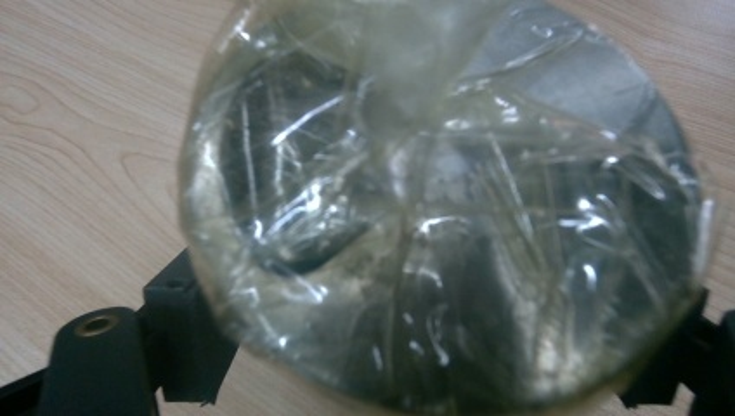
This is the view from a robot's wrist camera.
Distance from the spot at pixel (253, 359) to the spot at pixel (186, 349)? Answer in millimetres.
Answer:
About 66 mm apart.
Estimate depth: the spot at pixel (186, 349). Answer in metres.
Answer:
That's 0.066 m.
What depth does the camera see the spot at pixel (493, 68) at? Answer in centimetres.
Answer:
About 18.0 cm.
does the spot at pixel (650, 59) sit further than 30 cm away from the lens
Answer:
No
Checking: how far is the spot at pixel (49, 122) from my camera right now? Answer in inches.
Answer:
Estimated at 6.5 in.
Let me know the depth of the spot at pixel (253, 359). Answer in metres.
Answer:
The depth is 0.126 m.
